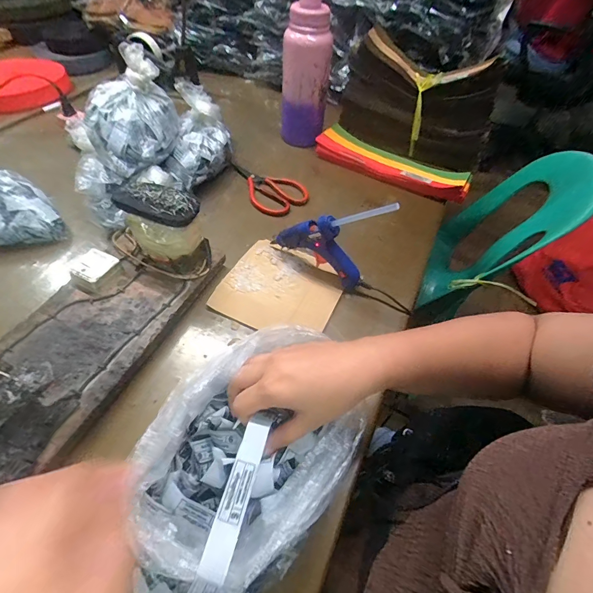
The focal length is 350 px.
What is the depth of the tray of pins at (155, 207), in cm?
41.4
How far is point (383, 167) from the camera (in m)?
0.67
